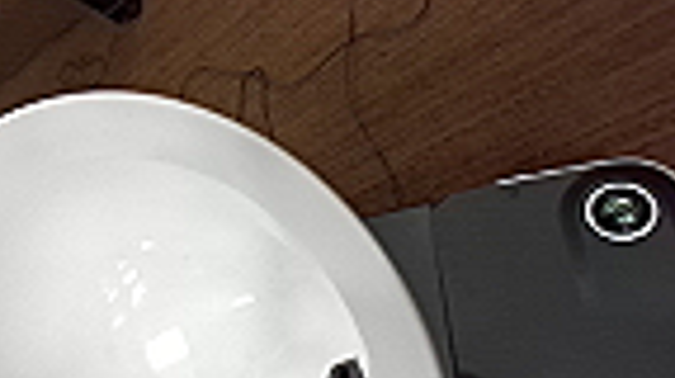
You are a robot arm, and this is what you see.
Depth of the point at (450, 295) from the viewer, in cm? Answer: About 46.0 centimetres
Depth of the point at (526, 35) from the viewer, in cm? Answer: About 66.3 centimetres
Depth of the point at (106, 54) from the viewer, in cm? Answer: About 126.6 centimetres
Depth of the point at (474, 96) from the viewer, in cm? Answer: About 67.2 centimetres
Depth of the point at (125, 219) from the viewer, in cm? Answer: About 15.6 centimetres
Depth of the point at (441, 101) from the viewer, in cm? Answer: About 73.1 centimetres
